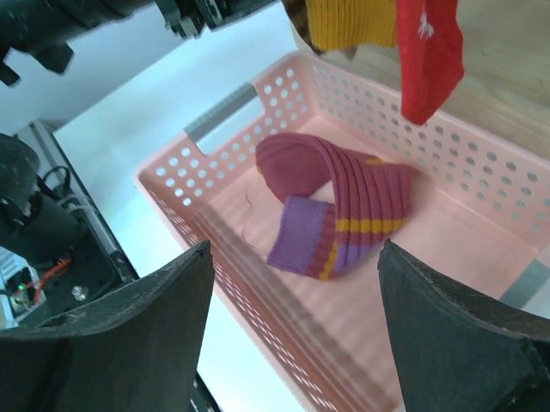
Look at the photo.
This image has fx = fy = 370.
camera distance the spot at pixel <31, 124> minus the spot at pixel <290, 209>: 28.4 cm
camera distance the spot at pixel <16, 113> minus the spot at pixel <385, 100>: 31.5 cm
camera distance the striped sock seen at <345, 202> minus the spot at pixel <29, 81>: -31.0 cm
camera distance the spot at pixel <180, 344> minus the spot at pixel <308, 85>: -28.9 cm
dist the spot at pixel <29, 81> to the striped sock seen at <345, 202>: 57.6 cm
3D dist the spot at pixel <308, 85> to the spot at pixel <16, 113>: 50.6 cm
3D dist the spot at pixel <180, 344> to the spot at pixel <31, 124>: 65.9 cm
